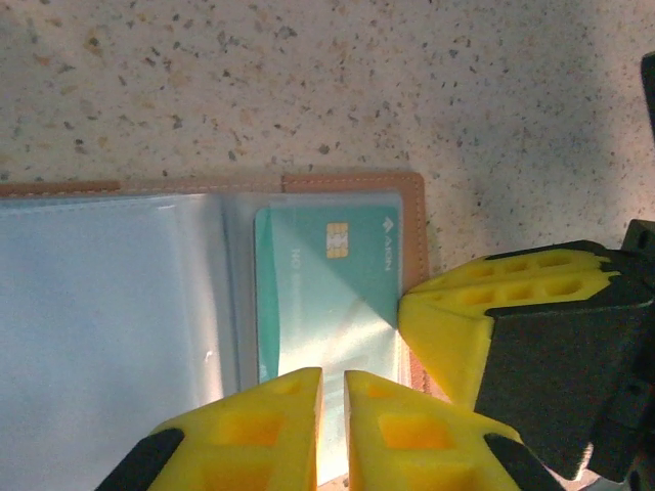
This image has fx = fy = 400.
<question>Could you figure out which of the spot at pixel (537,56) and the spot at pixel (150,161) is farther away? Answer in JSON.</question>
<answer>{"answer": "spot at pixel (537,56)"}</answer>
<question>If I'm looking through this camera, how far away is the spot at pixel (570,80)? Measure in centimetres. Answer in JSON.</question>
<answer>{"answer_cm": 19.4}</answer>
<question>Camera distance of the spot at pixel (482,98)? Measure in centimetres. Answer in JSON.</question>
<answer>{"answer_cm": 16.5}</answer>
<question>Where along the depth axis is the spot at pixel (100,394), counting from the camera? Measure in centimetres. Answer in JSON.</question>
<answer>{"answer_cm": 10.2}</answer>
